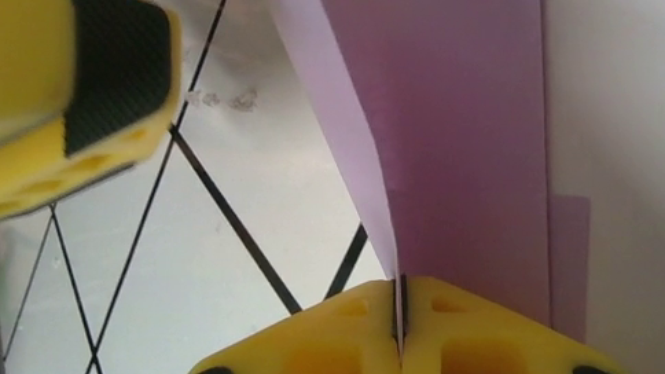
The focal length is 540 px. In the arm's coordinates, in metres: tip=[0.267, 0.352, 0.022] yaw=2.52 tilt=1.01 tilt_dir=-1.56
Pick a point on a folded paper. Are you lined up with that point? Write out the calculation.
Folded paper: at (432, 22)
Going straight down, the gripper lands at: (443, 307)
Gap right in the image ≈ 0.006 m, ignoring height (the point only appears left of the landing spot because of the viewpoint)
Gap up in the image ≈ 0.053 m
Image right, in the arm's axes = (cos(yaw), sin(yaw)) = (cos(2.52), sin(2.52)) = (-0.813, 0.582)
Image up, in the arm's axes = (-sin(yaw), cos(yaw)) = (-0.582, -0.813)
Move = gap right · image right + gap up · image up = 0.006 · (-0.813, 0.582) + 0.053 · (-0.582, -0.813) = (-0.036, -0.040) m
New position = tip + move = (0.267, 0.352) + (-0.036, -0.040) = (0.231, 0.312) m
Length of the move = √((-0.036)² + (-0.040)²) = 0.054 m
Lined up (within 0.02 m)? 0.054 ≥ 0.02, so no
